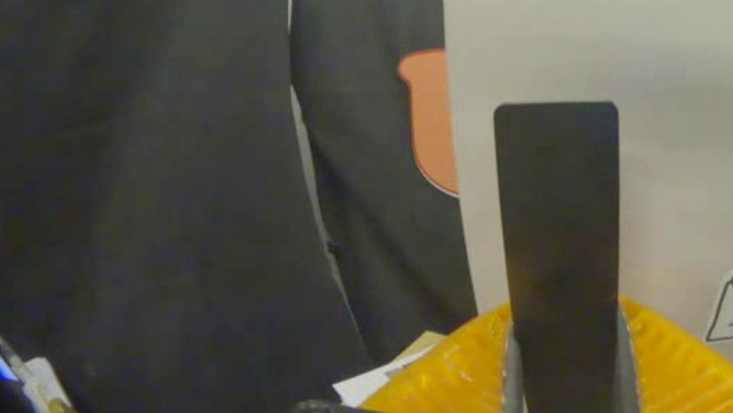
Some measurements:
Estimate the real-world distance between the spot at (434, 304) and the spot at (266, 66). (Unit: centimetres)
73.8 centimetres
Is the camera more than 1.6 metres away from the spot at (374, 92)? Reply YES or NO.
NO
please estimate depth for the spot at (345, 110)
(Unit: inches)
39.9 inches
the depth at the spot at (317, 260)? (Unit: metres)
1.143 metres
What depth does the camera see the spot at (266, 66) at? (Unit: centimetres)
98.6 centimetres
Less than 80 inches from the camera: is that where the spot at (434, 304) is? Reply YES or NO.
YES
